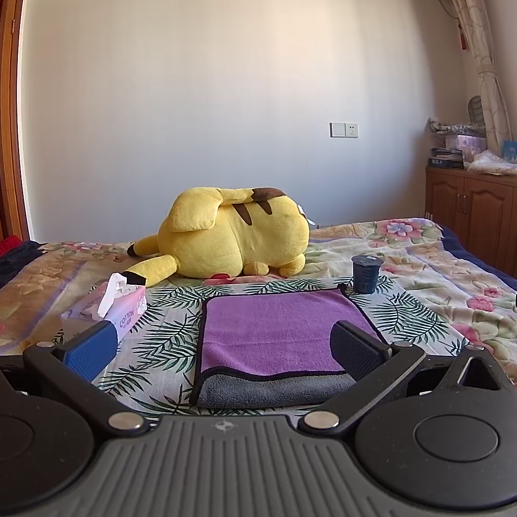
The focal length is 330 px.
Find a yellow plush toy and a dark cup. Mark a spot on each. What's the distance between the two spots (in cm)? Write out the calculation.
Yellow plush toy: at (214, 230), depth ≈ 77.7 cm
Dark cup: at (367, 264), depth ≈ 61.4 cm
Offset in the image plane ≈ 31.6 cm
Depth offset = 77.7 - 61.4 = 16.3 cm
Total distance = sqrt(offset in the image plane^2 + depth offset^2) = sqrt(31.6^2 + 16.3^2) = 35.6 cm
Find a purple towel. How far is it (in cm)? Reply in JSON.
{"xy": [263, 347], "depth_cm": 46.4}
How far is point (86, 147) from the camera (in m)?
1.680
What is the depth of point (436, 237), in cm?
97.6
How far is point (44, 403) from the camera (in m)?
0.060
